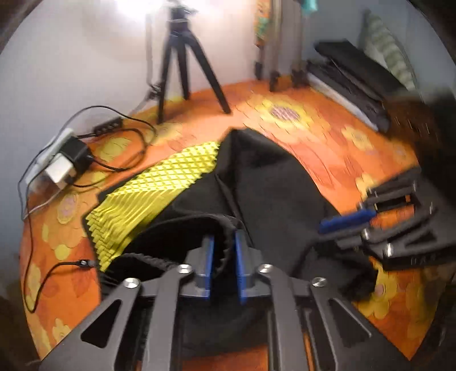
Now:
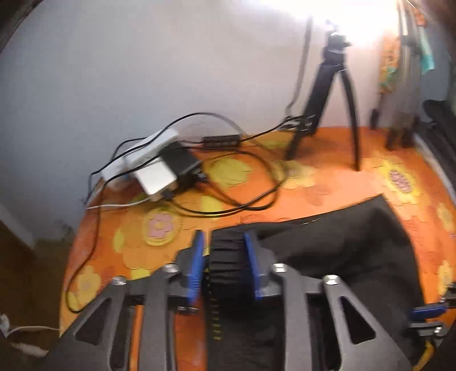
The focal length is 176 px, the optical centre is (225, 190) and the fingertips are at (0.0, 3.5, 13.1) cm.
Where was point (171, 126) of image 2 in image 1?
[67, 126]
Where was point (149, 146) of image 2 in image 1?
[52, 146]
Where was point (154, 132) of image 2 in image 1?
[55, 134]
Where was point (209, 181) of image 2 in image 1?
[97, 160]
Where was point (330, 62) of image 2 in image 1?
[174, 32]
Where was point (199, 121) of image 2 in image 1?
[90, 116]
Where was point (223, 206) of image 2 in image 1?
[106, 175]
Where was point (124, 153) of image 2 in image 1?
[36, 157]
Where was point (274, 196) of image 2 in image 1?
[142, 155]
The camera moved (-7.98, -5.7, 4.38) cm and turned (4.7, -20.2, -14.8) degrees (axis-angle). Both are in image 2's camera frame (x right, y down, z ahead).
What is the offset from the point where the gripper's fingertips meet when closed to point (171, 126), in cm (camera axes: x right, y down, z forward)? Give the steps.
In image 1: (67, 126)
Lens distortion: too large to triangulate
Depth: about 29.2 cm
Right of the camera: about -9.7 cm
Down from the camera: about -11.4 cm
Offset = (right, down, depth) - fingertips = (-9.7, -11.4, 29.2) - (0.0, 3.5, 13.1) = (-9.7, -14.9, 16.1) cm
Between the fingers? no
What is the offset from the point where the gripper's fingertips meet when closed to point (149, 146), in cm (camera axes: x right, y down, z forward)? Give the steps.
In image 1: (52, 146)
Lens distortion: too large to triangulate
Depth: about 23.6 cm
Right of the camera: about -11.2 cm
Down from the camera: about -6.4 cm
Offset = (right, down, depth) - fingertips = (-11.2, -6.4, 23.6) - (0.0, 3.5, 13.1) = (-11.2, -9.9, 10.5) cm
Between the fingers? no
